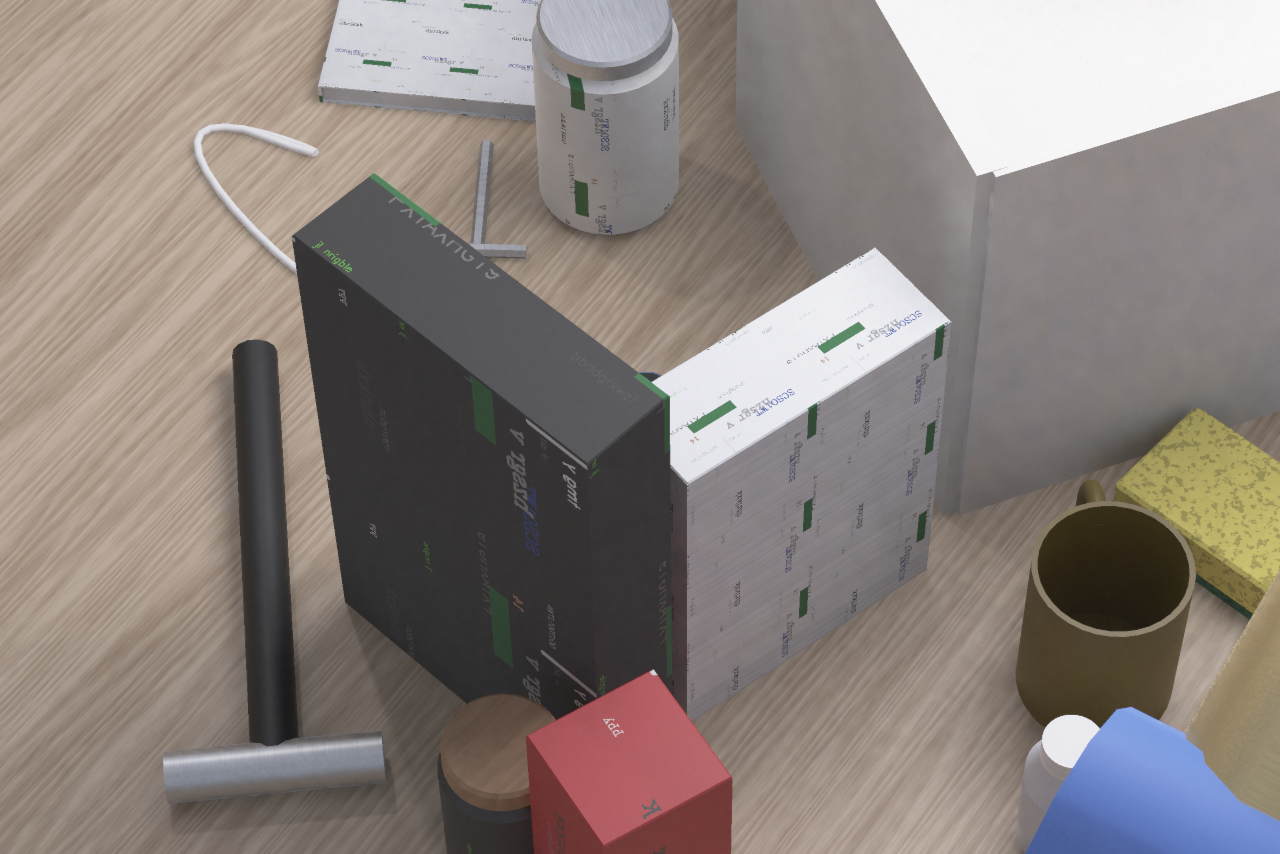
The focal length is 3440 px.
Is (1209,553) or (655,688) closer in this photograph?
(655,688)

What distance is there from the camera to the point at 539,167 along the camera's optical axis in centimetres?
195.5

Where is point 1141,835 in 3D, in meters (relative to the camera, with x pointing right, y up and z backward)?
(0.161, -0.132, -1.108)

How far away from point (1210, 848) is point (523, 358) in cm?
51.0

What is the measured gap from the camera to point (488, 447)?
5.105 ft

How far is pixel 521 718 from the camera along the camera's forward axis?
162.9 centimetres

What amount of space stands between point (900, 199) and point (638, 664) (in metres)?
0.279

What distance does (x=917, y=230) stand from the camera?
173.4 centimetres

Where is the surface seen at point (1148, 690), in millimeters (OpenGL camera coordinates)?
(255, -132, -1726)

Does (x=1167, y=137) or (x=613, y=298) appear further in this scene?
(x=613, y=298)

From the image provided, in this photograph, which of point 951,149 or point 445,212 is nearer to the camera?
point 951,149

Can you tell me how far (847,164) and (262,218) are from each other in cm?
36.2

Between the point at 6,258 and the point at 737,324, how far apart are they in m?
0.418

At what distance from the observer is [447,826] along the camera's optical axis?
5.430 feet

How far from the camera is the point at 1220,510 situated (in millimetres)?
1802

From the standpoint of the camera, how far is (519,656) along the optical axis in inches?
66.28

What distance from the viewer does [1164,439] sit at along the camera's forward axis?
1830mm

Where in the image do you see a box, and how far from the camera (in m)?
(483, 463), 1.571 m
